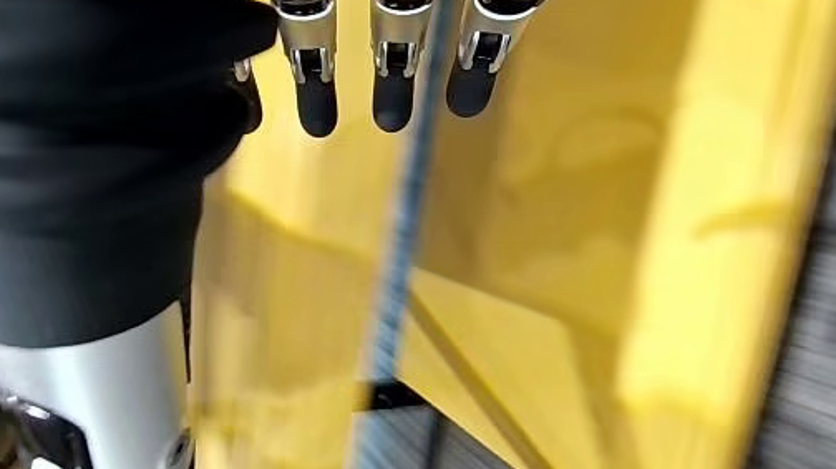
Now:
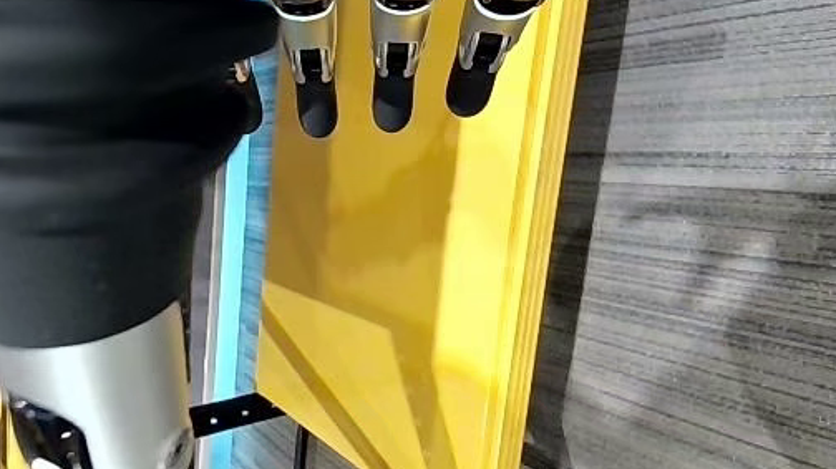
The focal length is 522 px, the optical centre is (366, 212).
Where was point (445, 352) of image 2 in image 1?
[637, 348]
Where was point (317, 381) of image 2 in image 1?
[469, 371]
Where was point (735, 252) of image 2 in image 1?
out of view
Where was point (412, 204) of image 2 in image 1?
[600, 182]
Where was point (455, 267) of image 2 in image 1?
[656, 252]
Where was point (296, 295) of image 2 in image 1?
[447, 280]
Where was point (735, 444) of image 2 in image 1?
out of view
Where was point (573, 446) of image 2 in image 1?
out of view
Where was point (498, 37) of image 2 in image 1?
on the gripper
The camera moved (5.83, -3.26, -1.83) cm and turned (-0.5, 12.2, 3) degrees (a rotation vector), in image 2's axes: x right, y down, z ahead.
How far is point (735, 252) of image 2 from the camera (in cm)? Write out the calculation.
In image 1: out of view, so can't triangulate
Depth by eye ≈ 49.8 cm
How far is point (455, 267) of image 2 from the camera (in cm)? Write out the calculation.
In image 1: (656, 252)
Lens distortion: small
With the camera's turn undone = (656, 252) rotated by (0.5, -12.2, -3) degrees = (525, 233)
Shift in x = 525 − 455 = 70 px
Pixels from centre = 525 − 366 = 159 px
Depth = (focal length × move right − pixels from centre × move ahead) / shift = (522 × 5.83 − 159 × (-1.83)) / 70 = (3043.26 − (-290.97)) / 70 = 3334.23 / 70 = 47.6 cm
